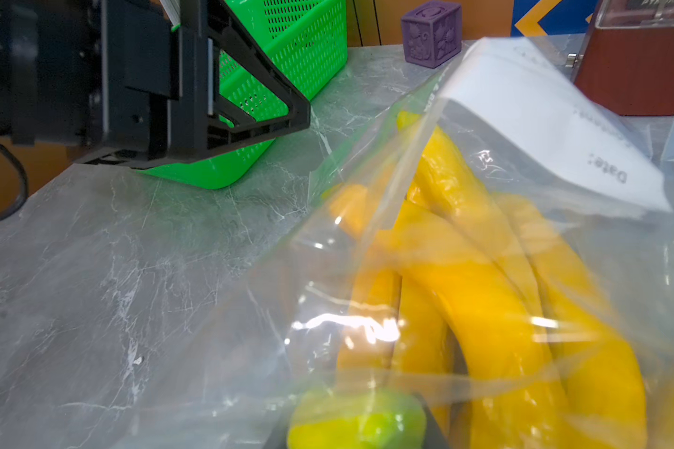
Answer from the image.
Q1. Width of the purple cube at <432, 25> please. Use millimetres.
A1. The purple cube at <432, 25>: about 79 millimetres.

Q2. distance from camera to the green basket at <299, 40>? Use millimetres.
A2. It's 376 millimetres away.

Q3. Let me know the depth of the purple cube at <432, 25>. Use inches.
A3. I'd estimate 15.6 inches.

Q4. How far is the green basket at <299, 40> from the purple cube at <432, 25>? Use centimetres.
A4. About 16.5 centimetres.

